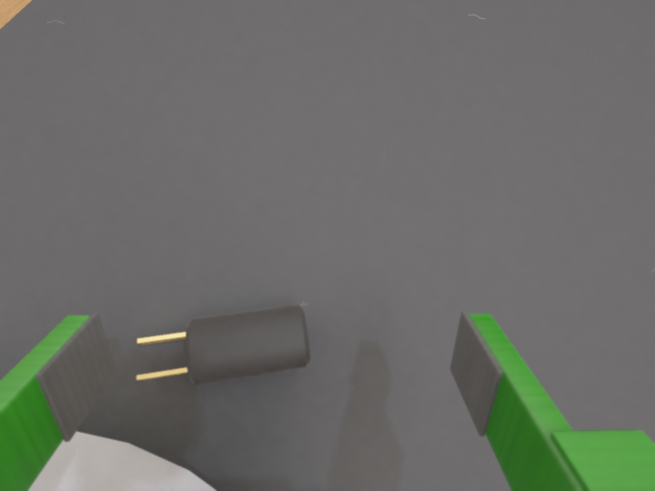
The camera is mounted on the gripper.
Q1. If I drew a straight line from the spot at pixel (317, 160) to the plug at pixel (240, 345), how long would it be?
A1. 3.9 in

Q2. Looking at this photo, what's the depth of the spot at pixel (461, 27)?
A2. 9.3 in

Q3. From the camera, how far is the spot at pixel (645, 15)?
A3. 10.4 in

